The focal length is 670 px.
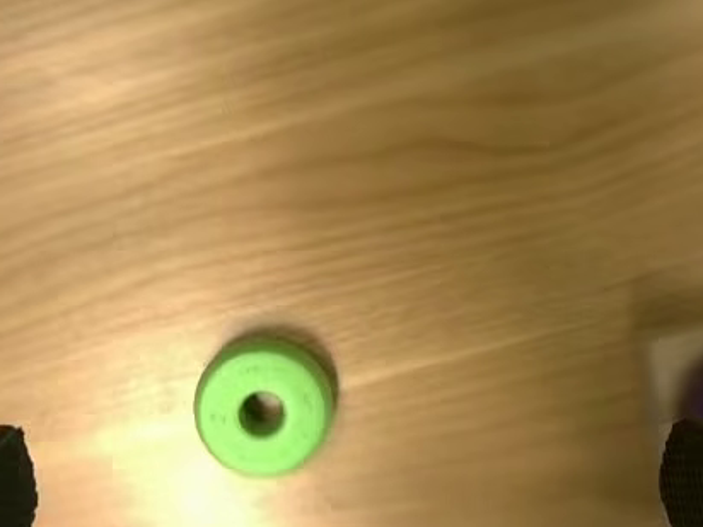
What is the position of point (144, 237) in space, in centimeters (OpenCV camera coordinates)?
(-8.3, -1.0, 26.5)

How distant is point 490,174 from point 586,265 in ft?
0.176

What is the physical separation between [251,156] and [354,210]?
0.152 ft

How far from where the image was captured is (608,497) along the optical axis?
0.927 ft

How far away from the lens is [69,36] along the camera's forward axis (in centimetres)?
25.6

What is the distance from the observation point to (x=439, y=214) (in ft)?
0.882

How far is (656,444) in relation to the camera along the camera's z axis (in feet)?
0.879

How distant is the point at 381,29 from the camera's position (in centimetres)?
26.1

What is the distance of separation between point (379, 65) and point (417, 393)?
13.3 centimetres

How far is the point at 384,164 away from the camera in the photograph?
266mm

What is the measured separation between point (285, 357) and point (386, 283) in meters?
0.050

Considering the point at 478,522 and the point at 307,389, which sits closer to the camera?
the point at 307,389

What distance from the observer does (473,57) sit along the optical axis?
0.263 m

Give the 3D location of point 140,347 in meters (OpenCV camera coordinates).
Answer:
(-0.085, 0.033, 0.269)

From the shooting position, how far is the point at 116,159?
26.2cm

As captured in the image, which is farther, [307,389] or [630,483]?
[630,483]
